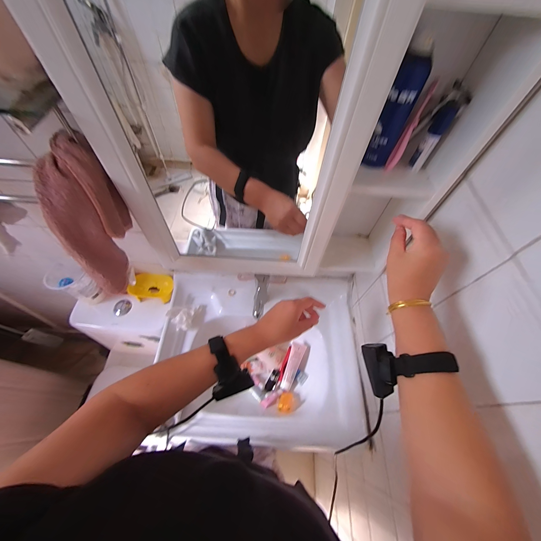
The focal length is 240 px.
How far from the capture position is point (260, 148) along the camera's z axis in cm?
76.4

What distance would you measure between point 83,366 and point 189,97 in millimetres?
1727

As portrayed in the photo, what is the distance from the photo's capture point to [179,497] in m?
0.241

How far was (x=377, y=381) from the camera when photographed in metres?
0.336

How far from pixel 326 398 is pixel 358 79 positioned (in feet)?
2.454

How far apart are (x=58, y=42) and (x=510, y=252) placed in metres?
0.537

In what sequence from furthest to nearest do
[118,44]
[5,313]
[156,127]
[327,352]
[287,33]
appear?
[156,127]
[118,44]
[5,313]
[327,352]
[287,33]

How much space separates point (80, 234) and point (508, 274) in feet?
1.901

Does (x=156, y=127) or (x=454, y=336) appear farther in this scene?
(x=156, y=127)

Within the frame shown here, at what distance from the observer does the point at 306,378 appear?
0.795 metres

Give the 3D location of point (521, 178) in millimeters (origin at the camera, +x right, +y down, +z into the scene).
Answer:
(302, -111, 288)

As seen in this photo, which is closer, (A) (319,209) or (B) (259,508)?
(B) (259,508)

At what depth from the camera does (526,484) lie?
0.257m

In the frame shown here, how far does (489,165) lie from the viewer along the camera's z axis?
32.8 centimetres

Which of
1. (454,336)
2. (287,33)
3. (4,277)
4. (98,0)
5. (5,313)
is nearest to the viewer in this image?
(454,336)

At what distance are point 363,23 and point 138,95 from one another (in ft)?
8.014

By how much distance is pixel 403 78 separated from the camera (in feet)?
1.008

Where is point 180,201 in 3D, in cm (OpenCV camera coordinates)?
(-82.1, -62.8, 218.3)

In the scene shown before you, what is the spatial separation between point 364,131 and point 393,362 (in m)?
0.295

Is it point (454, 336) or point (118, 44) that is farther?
point (118, 44)

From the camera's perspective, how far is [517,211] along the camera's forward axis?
28.8 centimetres

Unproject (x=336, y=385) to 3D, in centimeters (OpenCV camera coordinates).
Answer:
(20.1, 34.6, 72.1)

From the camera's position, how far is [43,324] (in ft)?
4.616
